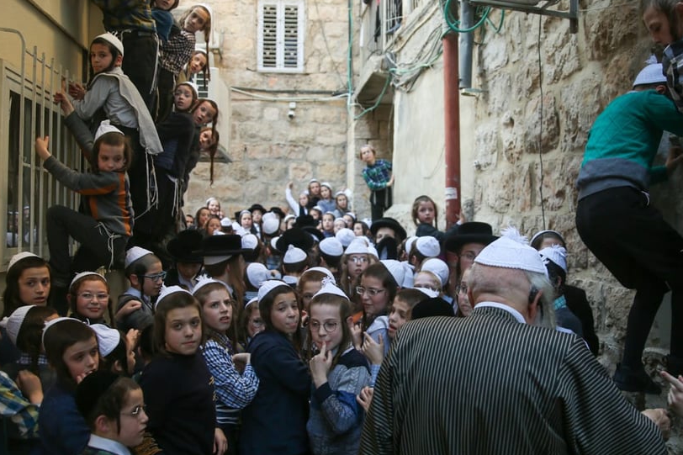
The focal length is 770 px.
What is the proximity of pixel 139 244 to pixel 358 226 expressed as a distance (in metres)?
4.10

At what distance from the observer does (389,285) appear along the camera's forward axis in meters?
4.70

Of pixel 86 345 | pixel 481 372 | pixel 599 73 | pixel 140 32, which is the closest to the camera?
pixel 481 372

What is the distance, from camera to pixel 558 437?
206 centimetres

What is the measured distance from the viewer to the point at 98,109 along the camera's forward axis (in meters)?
5.36

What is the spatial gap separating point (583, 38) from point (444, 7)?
93.4 inches

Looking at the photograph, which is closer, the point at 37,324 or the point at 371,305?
the point at 37,324

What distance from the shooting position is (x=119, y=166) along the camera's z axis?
485cm

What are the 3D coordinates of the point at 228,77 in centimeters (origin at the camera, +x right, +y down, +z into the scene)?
(-234, -310, 1617)

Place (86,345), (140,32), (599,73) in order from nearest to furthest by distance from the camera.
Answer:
(86,345)
(599,73)
(140,32)

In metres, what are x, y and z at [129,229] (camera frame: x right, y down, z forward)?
(-1.39, 0.01, 5.16)

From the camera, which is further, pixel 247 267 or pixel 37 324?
pixel 247 267

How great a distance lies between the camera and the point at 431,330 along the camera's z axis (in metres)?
2.22

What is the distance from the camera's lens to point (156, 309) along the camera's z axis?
140 inches

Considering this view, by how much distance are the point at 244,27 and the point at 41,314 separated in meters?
13.2

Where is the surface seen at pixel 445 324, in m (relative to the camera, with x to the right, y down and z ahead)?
(0.30, 0.28, 2.22)

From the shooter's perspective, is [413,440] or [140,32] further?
[140,32]

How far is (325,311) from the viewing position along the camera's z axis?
379cm

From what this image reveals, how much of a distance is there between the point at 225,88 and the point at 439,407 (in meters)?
11.4

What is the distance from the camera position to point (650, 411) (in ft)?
8.17

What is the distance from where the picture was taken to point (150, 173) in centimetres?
600

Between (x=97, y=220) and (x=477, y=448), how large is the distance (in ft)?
11.3

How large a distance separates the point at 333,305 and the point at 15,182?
226 cm
